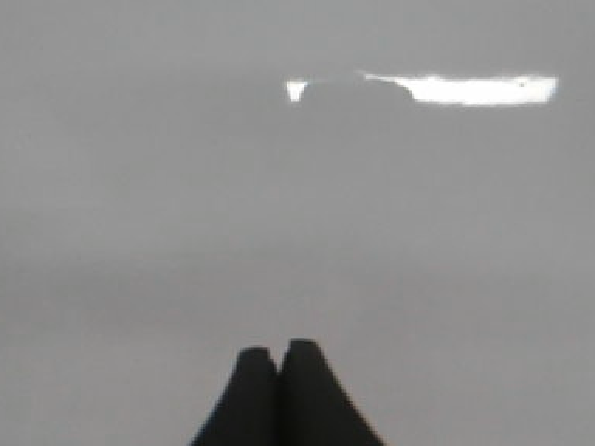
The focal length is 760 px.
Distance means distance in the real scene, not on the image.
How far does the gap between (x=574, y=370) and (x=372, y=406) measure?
0.074m

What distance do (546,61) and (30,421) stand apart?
23.7cm

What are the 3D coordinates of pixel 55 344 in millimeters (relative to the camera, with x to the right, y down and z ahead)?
(-94, 47, 297)

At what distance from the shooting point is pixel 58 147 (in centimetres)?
28.1

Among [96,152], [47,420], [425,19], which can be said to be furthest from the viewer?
[47,420]

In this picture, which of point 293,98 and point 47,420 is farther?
point 47,420

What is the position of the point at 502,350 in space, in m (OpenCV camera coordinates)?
(0.075, 0.046, 0.280)

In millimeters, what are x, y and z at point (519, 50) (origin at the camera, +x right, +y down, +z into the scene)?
(76, -59, 258)

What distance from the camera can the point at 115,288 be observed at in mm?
290

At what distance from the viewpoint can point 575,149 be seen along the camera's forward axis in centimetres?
26.3

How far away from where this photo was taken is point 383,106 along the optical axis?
267 millimetres

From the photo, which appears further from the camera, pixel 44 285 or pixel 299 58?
pixel 44 285

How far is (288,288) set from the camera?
28.3 cm

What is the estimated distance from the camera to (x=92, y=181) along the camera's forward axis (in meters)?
0.283

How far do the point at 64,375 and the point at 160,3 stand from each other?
0.484 ft

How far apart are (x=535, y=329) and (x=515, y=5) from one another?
11.4 centimetres

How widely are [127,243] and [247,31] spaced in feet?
0.298

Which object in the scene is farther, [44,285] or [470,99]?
[44,285]

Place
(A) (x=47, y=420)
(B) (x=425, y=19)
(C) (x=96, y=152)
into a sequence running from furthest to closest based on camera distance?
(A) (x=47, y=420), (C) (x=96, y=152), (B) (x=425, y=19)

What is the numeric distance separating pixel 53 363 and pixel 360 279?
4.91 inches

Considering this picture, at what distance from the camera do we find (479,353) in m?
0.281

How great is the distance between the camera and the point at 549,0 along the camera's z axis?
25.4 centimetres

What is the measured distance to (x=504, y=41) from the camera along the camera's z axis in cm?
25.8
